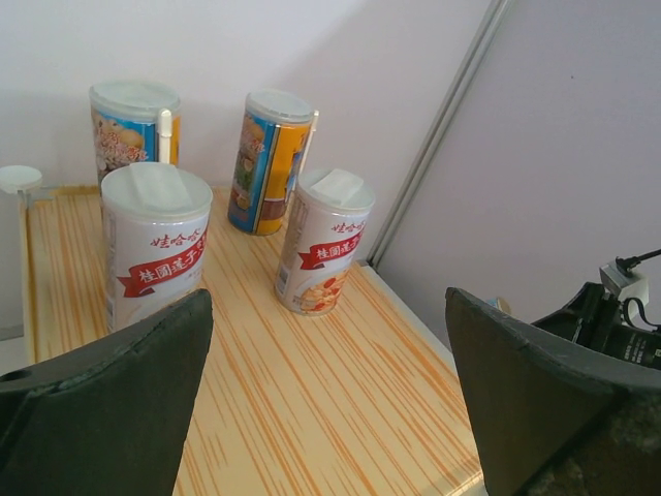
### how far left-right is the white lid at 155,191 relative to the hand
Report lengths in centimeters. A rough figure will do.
Estimate: 11 centimeters left.

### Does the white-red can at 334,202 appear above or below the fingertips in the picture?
In the picture, the white-red can at 334,202 is above the fingertips.

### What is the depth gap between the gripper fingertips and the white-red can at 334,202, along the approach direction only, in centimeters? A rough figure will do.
Something like 15 centimeters.

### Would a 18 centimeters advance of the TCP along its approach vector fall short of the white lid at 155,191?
no

